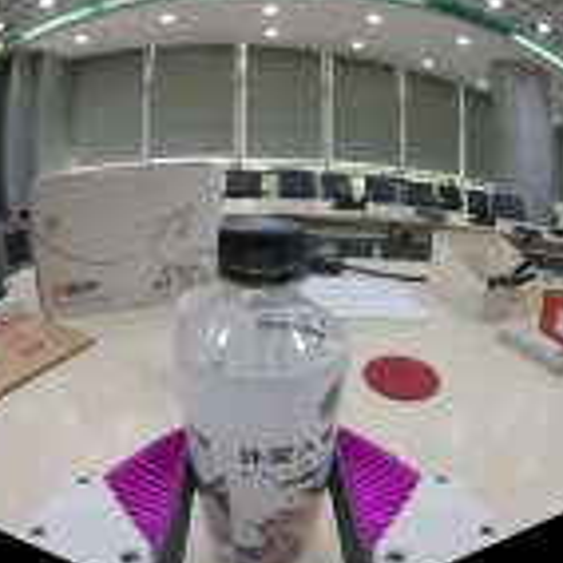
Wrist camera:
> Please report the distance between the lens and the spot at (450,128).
around 536.5 cm
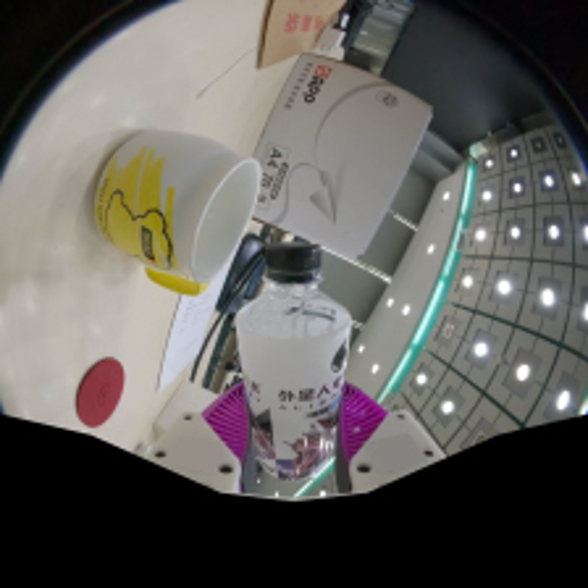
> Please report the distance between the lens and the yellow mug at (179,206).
around 8.6 cm
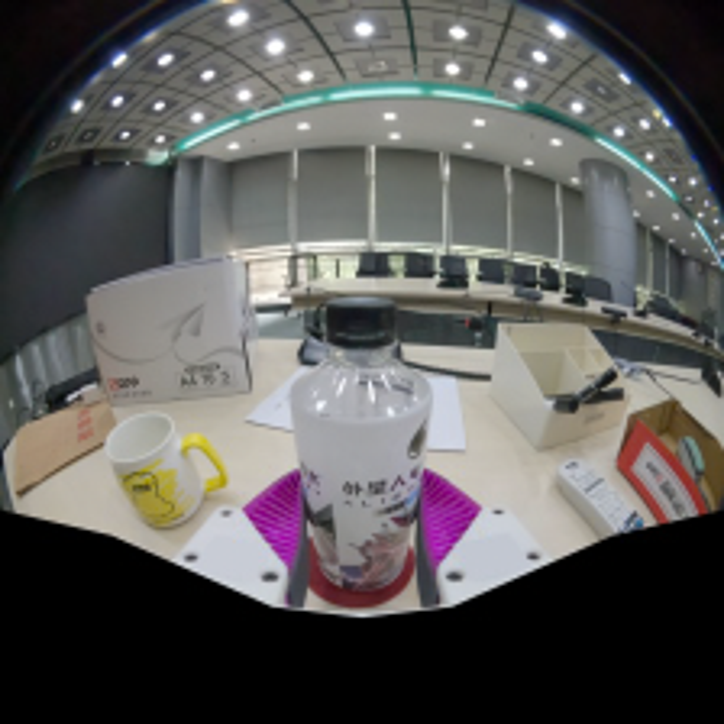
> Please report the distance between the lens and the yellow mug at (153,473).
around 16.5 cm
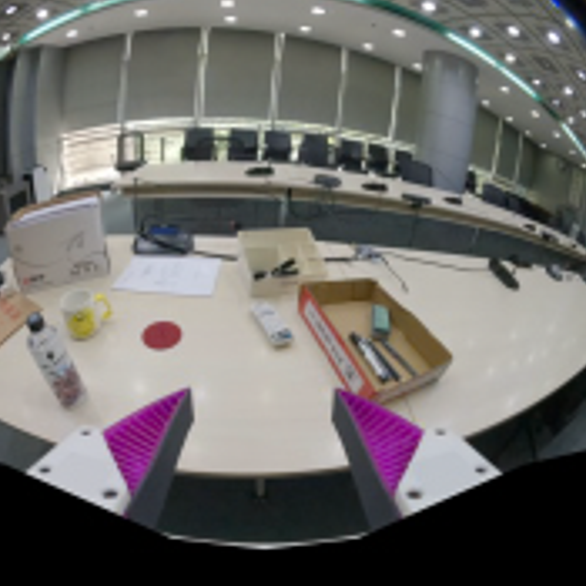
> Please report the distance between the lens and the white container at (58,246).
around 60.6 cm
